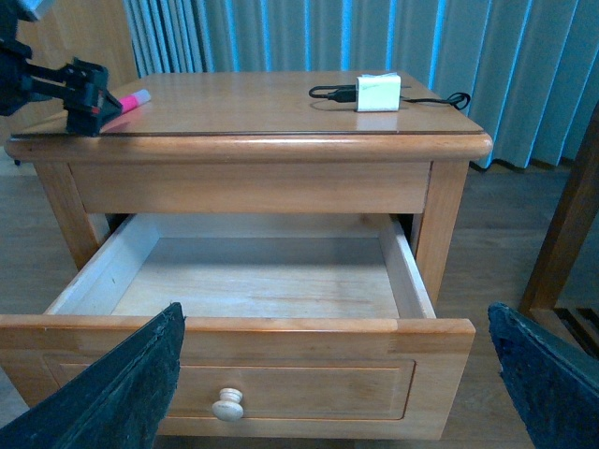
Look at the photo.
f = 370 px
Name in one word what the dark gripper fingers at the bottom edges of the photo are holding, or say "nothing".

Nothing

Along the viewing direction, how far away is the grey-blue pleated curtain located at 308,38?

approximately 1.314 metres

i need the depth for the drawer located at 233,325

approximately 0.270 metres

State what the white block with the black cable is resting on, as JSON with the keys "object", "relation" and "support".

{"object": "white block with black cable", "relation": "on", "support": "wooden cabinet top"}

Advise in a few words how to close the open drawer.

Push its front panel straight inward.

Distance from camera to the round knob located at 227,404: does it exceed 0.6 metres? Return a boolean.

false

